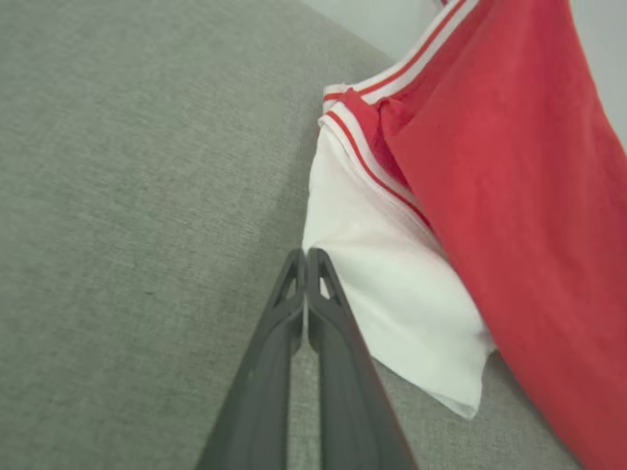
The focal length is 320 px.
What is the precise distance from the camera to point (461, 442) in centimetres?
14.4

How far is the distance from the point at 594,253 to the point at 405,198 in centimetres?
9.2

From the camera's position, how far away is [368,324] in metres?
0.133

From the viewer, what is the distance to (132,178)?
0.124 meters

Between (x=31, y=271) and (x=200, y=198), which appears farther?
(x=200, y=198)

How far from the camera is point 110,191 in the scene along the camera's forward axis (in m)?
0.118

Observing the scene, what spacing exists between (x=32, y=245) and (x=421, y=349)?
0.154m

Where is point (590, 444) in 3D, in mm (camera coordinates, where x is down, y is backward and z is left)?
(108, -164, -142)

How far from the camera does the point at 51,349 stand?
95 millimetres

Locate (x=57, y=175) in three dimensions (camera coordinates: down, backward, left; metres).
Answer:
(-0.022, -0.113, 0.095)

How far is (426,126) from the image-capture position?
5.90 inches

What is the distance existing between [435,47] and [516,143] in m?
0.061

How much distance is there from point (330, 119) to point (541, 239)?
0.114 m

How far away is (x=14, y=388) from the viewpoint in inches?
3.49

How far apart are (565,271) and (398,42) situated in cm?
33.7

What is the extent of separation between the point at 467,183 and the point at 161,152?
0.445 ft

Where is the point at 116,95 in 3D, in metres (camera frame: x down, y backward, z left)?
(-0.061, -0.135, 0.087)

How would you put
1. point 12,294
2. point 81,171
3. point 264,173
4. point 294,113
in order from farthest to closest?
1. point 294,113
2. point 264,173
3. point 81,171
4. point 12,294

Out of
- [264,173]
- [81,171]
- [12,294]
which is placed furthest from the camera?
[264,173]

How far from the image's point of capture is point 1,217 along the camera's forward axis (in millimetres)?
101

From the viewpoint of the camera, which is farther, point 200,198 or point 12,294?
point 200,198

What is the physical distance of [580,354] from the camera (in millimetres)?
154
